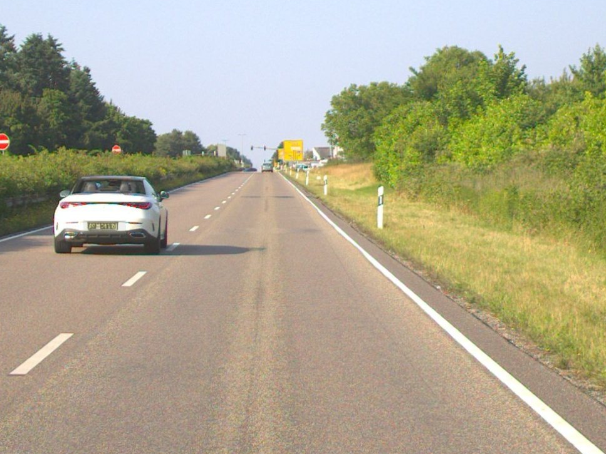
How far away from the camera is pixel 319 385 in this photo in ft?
50.0

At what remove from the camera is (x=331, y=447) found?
1190cm

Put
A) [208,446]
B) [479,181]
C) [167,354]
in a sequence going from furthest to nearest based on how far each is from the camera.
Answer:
[479,181]
[167,354]
[208,446]

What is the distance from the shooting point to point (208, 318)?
21.9 m

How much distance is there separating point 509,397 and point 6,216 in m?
34.9

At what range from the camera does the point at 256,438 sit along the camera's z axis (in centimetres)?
1229

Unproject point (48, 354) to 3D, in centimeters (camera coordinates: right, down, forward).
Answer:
(-209, 104, 1761)

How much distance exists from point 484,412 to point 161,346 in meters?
5.62

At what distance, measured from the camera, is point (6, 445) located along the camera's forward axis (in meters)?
11.8

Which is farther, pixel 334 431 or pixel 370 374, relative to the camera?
pixel 370 374

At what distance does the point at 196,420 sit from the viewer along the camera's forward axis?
517 inches

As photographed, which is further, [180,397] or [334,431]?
[180,397]

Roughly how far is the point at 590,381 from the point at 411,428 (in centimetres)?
364

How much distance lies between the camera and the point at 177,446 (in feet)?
38.9

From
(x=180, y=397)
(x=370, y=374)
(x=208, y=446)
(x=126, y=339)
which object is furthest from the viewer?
(x=126, y=339)

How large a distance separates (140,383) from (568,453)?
4.40 metres

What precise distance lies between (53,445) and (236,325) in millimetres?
9349

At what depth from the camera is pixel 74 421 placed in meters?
12.9

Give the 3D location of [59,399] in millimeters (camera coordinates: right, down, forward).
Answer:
(-1622, 1140, 14285)

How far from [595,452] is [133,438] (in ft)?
8.53

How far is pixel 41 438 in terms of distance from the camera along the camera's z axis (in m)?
12.2

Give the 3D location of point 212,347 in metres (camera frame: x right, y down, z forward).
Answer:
(-0.77, 1.02, 18.33)

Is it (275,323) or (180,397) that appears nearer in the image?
(180,397)
